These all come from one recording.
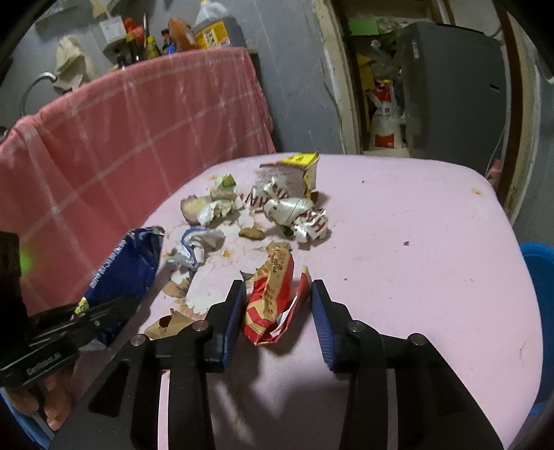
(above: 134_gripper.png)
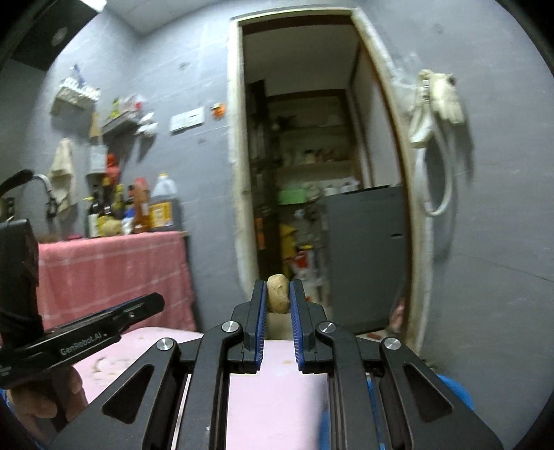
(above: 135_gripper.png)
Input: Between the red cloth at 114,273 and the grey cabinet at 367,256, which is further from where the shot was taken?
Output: grey cabinet
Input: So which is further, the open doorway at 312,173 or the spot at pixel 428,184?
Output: open doorway at 312,173
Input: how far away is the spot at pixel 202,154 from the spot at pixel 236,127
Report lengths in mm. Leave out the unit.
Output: 178
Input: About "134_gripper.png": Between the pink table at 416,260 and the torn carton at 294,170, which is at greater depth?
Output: torn carton
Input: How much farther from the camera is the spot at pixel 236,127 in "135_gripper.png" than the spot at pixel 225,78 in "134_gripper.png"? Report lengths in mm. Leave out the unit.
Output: 406
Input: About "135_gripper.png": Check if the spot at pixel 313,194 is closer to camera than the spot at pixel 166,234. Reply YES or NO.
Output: NO
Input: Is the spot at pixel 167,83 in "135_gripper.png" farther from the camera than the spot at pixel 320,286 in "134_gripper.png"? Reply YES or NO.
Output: YES
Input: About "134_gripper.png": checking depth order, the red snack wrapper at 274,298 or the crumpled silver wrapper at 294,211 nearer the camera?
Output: red snack wrapper
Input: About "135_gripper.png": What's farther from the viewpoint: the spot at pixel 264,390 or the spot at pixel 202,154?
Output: spot at pixel 202,154
